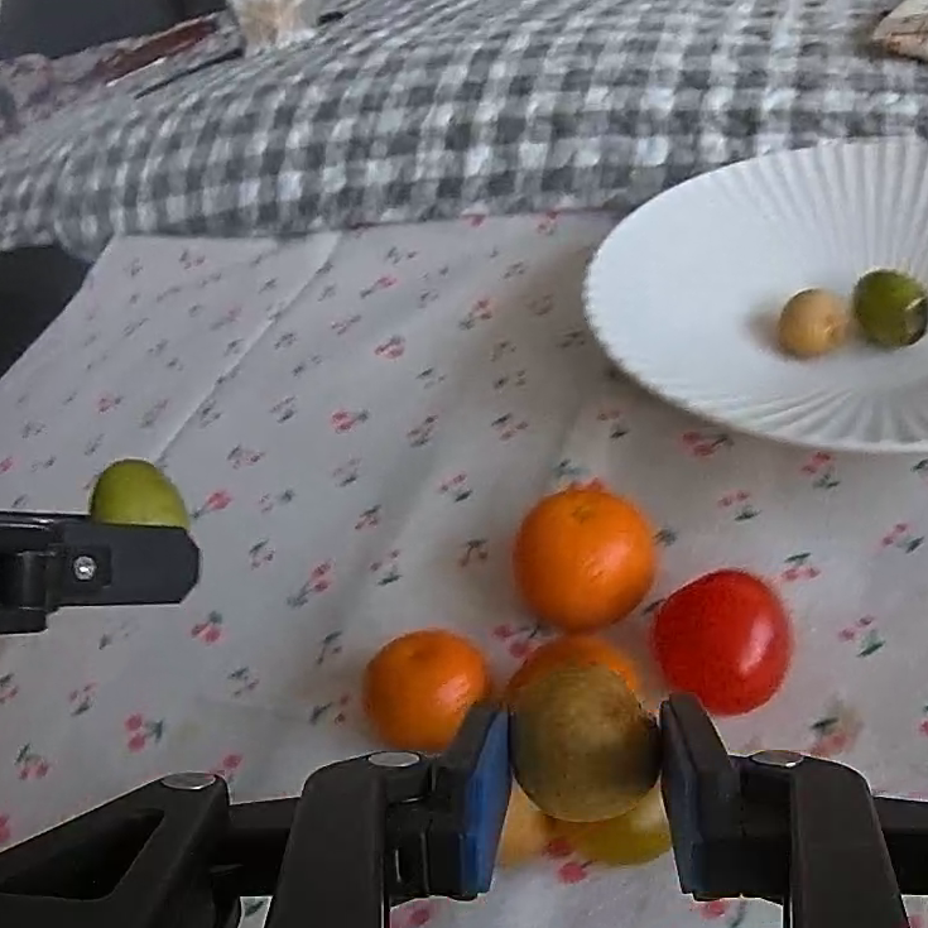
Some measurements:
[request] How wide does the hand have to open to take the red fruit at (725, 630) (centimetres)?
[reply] 4 centimetres.
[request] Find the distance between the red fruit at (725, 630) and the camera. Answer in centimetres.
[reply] 24 centimetres.
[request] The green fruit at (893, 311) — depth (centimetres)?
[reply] 34 centimetres.
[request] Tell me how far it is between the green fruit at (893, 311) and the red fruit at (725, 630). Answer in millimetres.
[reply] 160 millimetres.
